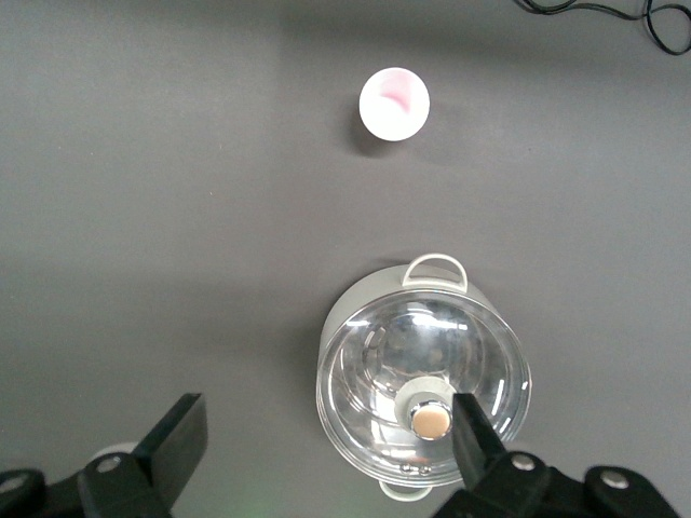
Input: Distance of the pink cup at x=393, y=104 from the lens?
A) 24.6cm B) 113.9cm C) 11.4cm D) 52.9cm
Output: D
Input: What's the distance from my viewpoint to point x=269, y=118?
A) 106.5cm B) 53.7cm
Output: B
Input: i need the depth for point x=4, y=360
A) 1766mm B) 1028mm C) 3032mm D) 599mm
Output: D
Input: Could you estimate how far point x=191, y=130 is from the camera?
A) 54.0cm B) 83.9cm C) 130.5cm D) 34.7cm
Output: A
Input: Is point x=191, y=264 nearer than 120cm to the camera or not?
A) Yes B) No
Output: A
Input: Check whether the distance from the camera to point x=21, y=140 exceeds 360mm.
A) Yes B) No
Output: A
